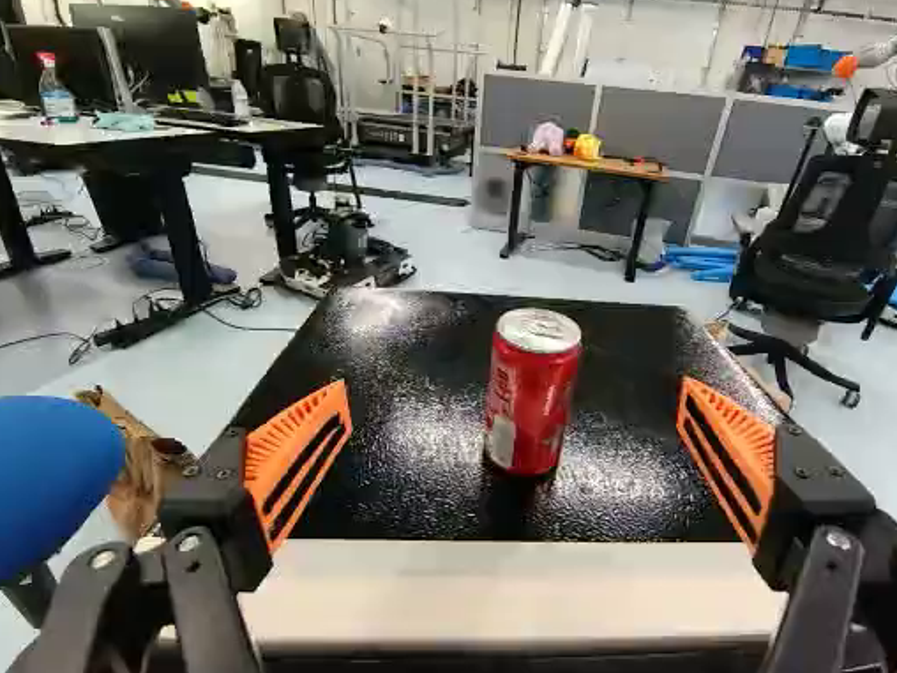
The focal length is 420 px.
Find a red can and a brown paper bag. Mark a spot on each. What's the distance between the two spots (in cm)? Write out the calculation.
Red can: at (537, 348), depth: about 26.0 cm
Brown paper bag: at (158, 460), depth: about 85.7 cm
Difference in the image plane: about 79.7 cm
Depth difference = 85.7 - 26.0 = 59.7 cm
Distance = sqrt(difference in the image plane^2 + depth difference^2) = sqrt(79.7^2 + 59.7^2) = 99.6 cm
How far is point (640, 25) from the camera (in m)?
6.434
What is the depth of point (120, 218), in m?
2.585
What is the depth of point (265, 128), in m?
1.846
